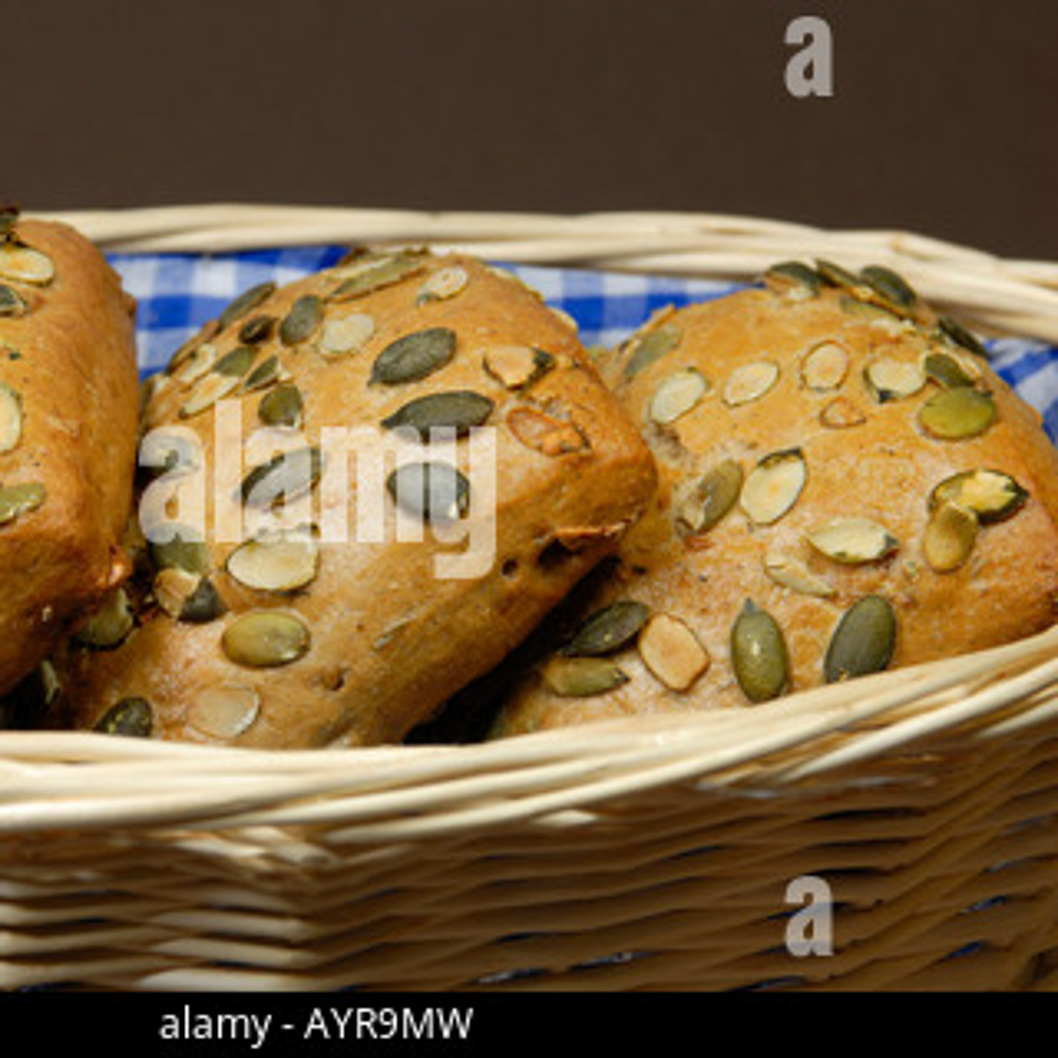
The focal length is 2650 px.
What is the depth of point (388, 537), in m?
0.35
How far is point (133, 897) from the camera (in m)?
0.33
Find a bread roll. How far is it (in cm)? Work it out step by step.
Position in the image: (355, 510)
Opposite edges: (64, 722), (573, 332)
Apparent size = √((573 − 64)² + (722 − 332)²) = 641 px
True size ≈ 8.6 cm
Distance = focal length × true size ÷ apparent size = 2650 × 8.6 ÷ 641 = 35.6 cm
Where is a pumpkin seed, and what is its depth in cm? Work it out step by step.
Position in the image: (758, 652)
Opposite edges: (748, 600), (768, 699)
Apparent size = √((768 − 748)² + (699 − 600)²) = 101 px
True size ≈ 1.3 cm
Distance = focal length × true size ÷ apparent size = 2650 × 1.3 ÷ 101 = 34.1 cm
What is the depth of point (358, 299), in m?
0.39
